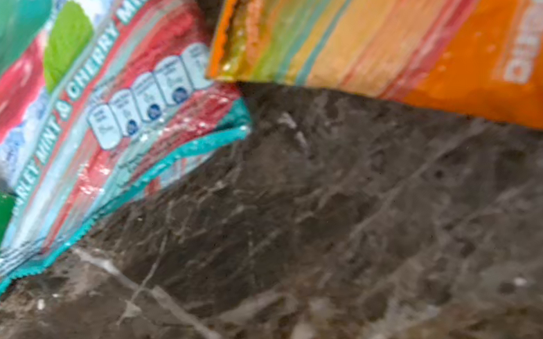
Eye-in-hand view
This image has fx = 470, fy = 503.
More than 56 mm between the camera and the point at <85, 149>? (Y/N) Y
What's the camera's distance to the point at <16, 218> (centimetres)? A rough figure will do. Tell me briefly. The point at <16, 218> sits 15 cm from the camera.
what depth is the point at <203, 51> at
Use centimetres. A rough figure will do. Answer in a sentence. In this image, the depth of the point at <203, 51> is roughly 13 cm.
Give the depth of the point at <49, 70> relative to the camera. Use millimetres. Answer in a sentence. The point at <49, 70> has a depth from the camera of 135 mm.
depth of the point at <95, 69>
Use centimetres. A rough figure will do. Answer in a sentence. Seen from the camera, the point at <95, 69> lies at a depth of 13 cm.
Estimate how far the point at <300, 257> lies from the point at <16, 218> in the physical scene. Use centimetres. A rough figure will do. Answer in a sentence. A string stretched from the point at <16, 218> to the point at <300, 257> would measure 10 cm.
